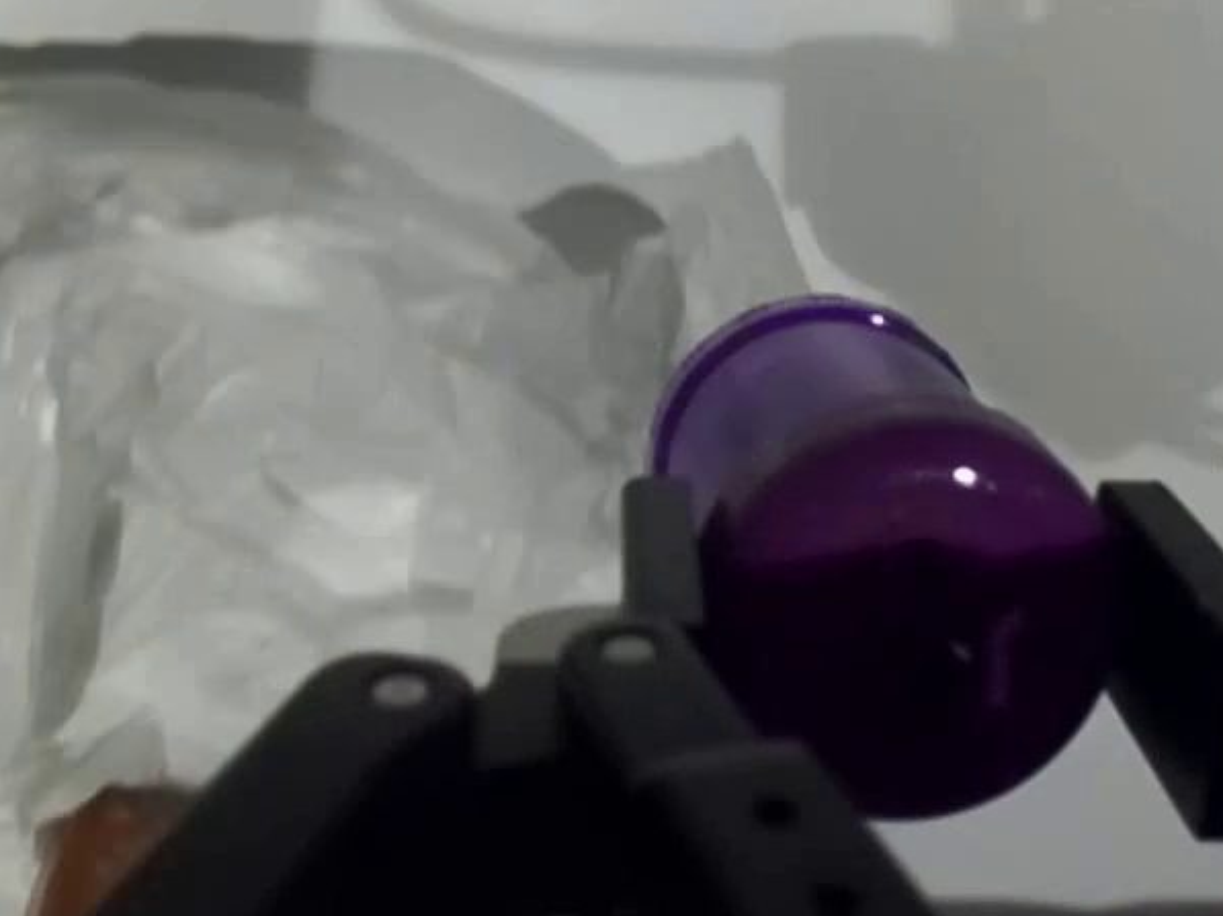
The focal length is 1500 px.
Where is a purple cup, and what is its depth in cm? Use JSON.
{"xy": [908, 556], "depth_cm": 14.7}
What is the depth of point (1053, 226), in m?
0.333
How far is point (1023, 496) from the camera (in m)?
0.149
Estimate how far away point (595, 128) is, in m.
0.308
